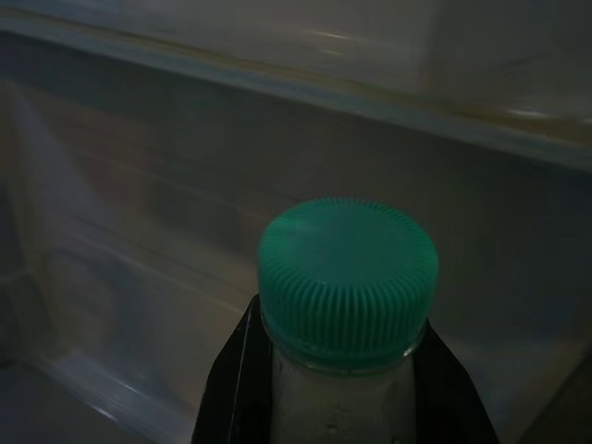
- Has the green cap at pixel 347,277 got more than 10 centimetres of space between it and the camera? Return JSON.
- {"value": false}
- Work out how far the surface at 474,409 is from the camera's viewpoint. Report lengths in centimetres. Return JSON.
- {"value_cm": 6.4}
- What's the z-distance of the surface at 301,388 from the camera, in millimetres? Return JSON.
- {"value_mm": 66}
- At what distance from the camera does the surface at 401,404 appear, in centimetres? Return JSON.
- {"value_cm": 6.8}
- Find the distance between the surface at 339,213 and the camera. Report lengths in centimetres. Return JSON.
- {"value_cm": 7.5}
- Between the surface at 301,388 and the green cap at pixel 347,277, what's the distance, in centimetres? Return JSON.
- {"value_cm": 2.2}
